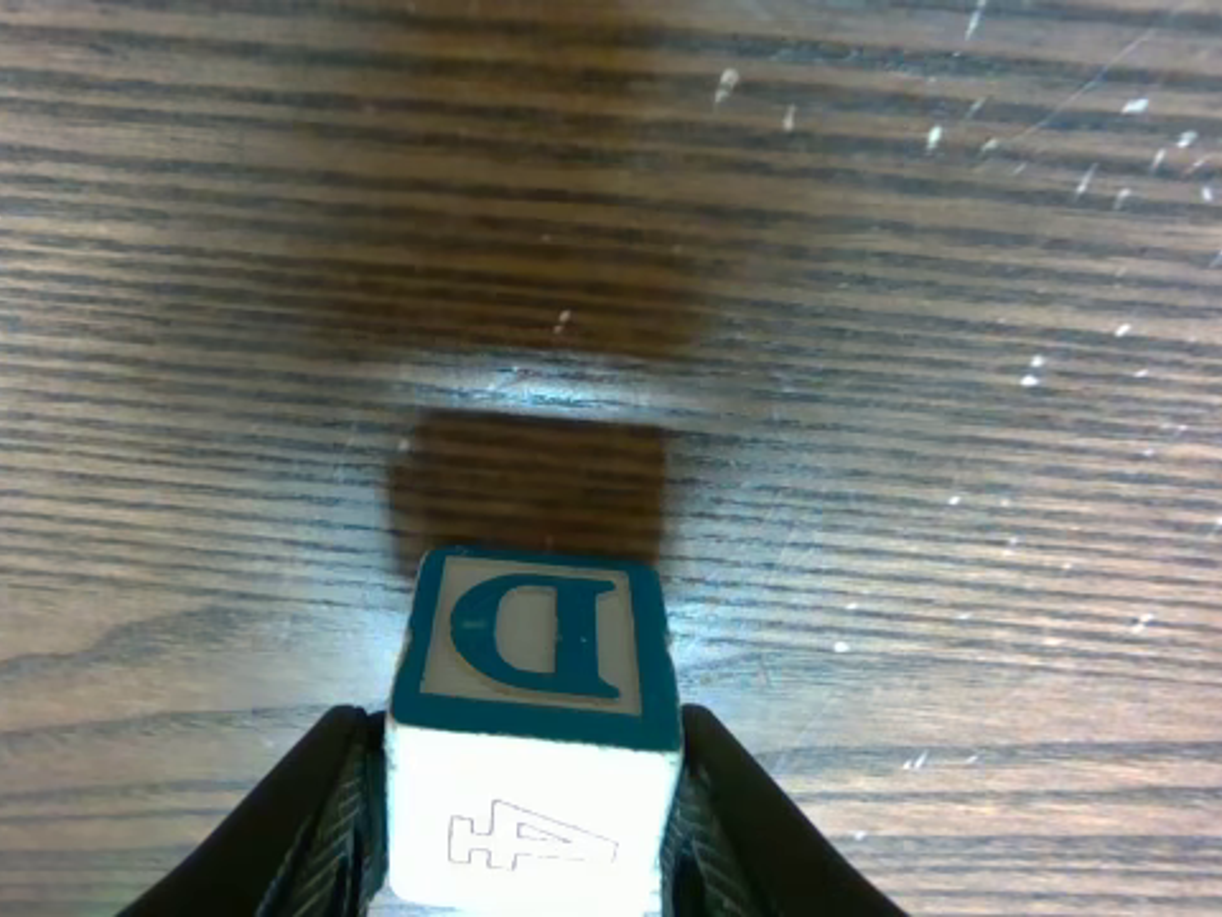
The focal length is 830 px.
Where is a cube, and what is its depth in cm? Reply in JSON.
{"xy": [533, 734], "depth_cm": 8.0}
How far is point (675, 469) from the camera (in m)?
0.097
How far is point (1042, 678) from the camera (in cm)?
11.0
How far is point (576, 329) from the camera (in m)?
0.089
